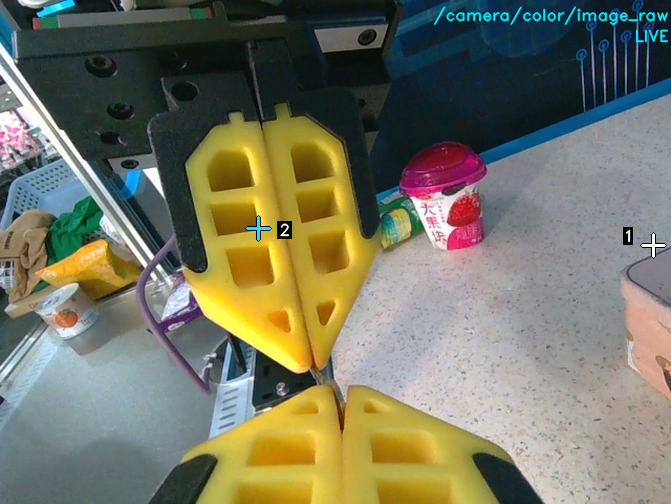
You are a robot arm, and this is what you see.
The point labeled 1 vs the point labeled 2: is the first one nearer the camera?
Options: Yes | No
No
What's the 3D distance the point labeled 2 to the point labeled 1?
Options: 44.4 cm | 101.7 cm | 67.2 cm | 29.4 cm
44.4 cm
